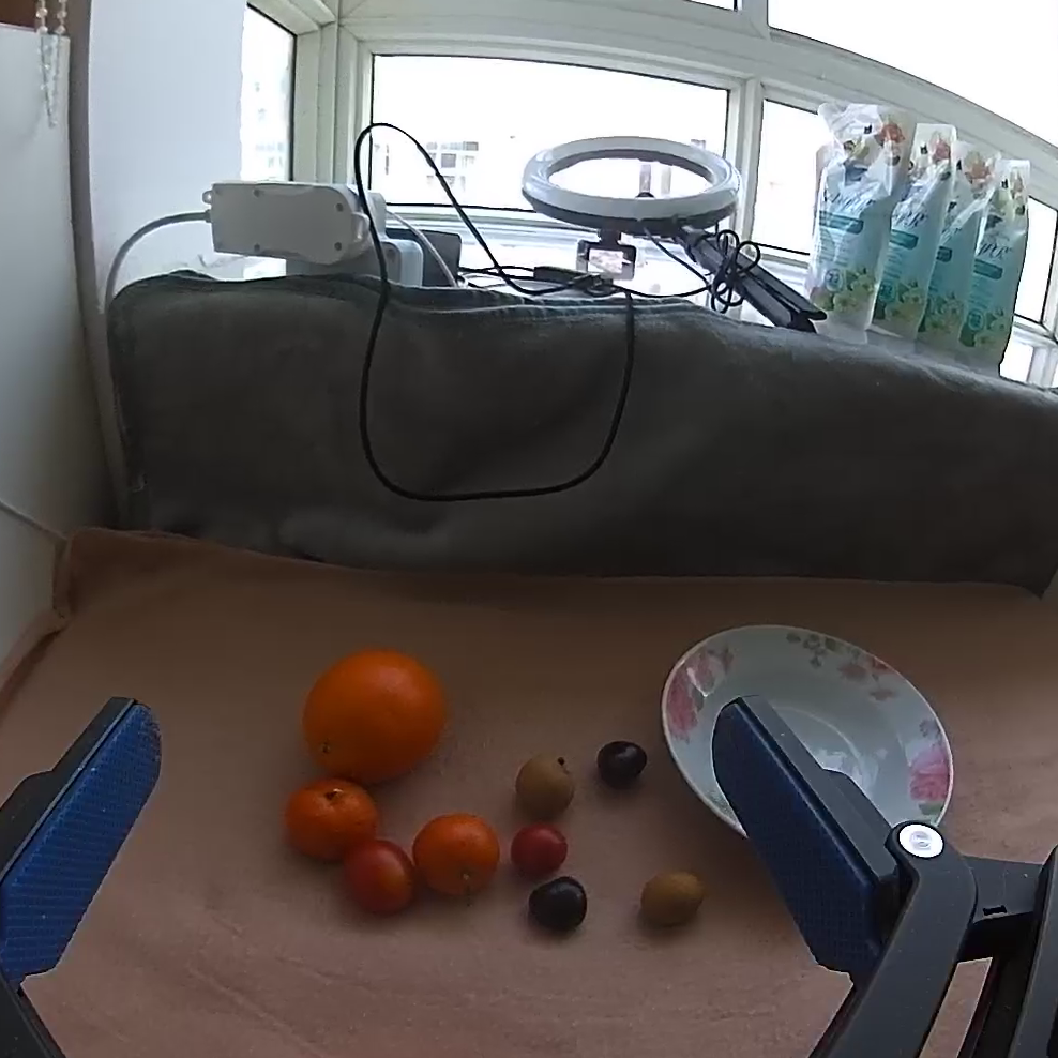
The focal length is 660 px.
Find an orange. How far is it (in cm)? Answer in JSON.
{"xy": [376, 709], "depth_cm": 29.1}
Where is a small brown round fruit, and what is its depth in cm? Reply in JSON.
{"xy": [543, 782], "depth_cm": 28.8}
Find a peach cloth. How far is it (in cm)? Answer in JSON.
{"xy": [222, 976], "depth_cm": 20.5}
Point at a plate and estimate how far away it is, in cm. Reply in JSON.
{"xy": [852, 709], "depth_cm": 32.7}
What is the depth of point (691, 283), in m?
0.503
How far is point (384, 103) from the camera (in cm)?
100.0
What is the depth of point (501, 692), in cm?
36.7
